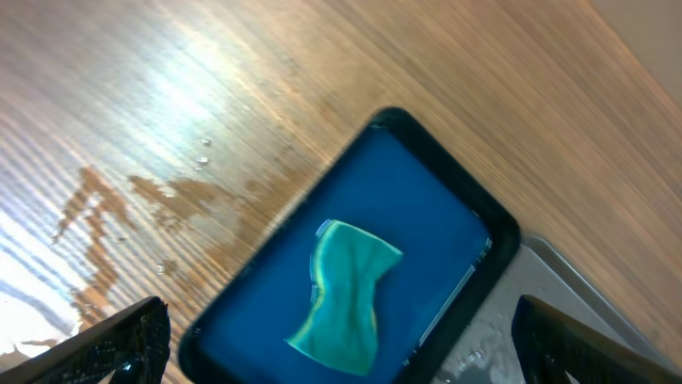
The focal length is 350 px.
Q1. Compute the distance along the gripper's forward axis from the finger tips to the blue tray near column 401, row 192.
A1. 22.8 centimeters

Q2. How far ahead of the fingertips, in the direction they point, is the green sponge?
A2. 16.6 centimeters

Q3. How far do I need to slide sideways to line up with the blue tray?
A3. Right by 5.8 centimeters

